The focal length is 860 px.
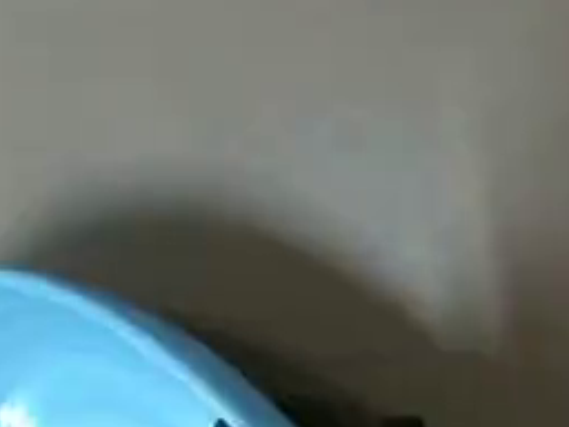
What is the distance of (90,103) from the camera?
202mm

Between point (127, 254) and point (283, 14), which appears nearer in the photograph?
point (283, 14)

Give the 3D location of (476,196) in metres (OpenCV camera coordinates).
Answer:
(0.034, -0.003, 0.151)

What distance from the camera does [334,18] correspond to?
0.525ft

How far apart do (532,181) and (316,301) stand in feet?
0.175

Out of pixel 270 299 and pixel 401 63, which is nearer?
pixel 401 63

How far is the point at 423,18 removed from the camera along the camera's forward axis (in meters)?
0.150

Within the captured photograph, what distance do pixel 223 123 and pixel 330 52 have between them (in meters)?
0.030

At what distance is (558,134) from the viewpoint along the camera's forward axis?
140mm

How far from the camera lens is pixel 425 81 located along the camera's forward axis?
152mm

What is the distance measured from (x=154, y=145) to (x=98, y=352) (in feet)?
0.152

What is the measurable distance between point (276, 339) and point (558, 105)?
79 mm

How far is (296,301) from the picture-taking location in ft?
0.589

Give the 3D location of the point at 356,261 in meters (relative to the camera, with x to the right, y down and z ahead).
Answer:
(0.014, 0.009, 0.169)

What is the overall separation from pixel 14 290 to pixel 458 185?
0.311 feet

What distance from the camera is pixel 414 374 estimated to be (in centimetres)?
16.7

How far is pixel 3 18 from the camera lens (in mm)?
213

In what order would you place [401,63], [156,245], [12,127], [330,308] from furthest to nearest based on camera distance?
[12,127]
[156,245]
[330,308]
[401,63]

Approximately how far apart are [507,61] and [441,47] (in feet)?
0.042

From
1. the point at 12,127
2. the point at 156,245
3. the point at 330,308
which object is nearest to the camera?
the point at 330,308

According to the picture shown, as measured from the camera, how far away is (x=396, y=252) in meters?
0.163

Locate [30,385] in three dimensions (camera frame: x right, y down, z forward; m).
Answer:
(-0.058, 0.039, 0.208)
